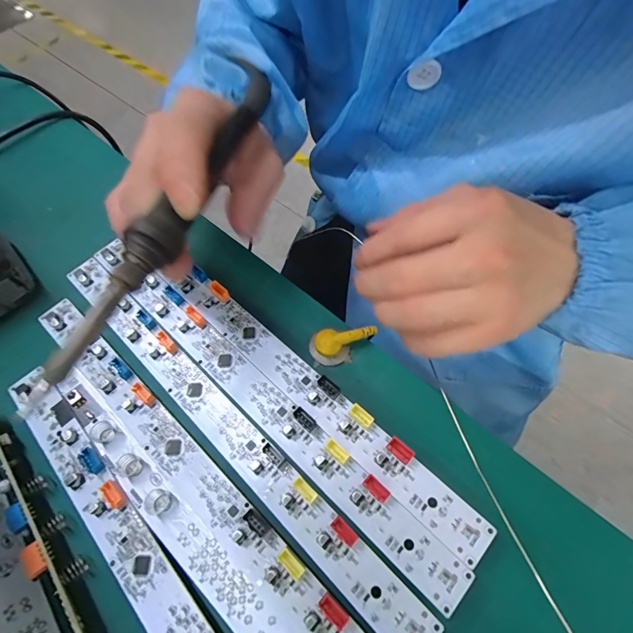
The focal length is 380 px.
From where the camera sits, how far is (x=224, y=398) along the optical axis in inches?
8.34

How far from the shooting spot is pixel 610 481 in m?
0.835

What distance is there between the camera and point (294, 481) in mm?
187

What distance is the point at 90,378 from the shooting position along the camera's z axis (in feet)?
0.733

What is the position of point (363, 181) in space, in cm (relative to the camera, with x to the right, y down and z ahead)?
(3.9, -11.3, 31.6)

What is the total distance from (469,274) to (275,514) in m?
0.148

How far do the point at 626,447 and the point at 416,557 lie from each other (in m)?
0.969

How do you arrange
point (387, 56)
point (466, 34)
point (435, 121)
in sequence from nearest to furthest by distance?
point (466, 34)
point (387, 56)
point (435, 121)

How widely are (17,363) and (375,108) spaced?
29.8 cm

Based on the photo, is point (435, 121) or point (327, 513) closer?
point (327, 513)

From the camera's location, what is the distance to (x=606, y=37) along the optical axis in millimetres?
180

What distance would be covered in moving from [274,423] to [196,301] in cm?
9.4

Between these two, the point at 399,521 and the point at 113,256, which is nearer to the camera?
the point at 399,521

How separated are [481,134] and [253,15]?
0.682 ft

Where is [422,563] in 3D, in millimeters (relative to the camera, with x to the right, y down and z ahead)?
(47, 110, 168)

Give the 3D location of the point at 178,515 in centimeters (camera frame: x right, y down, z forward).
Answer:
(-6.9, 9.9, 18.8)

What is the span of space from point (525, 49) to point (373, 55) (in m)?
0.084

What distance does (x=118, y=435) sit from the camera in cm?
20.9

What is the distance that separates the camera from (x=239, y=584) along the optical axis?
173mm

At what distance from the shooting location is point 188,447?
0.659ft

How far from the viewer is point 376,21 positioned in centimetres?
21.6

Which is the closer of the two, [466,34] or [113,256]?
[466,34]

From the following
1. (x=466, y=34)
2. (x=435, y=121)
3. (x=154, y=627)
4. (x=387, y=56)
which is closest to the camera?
(x=154, y=627)
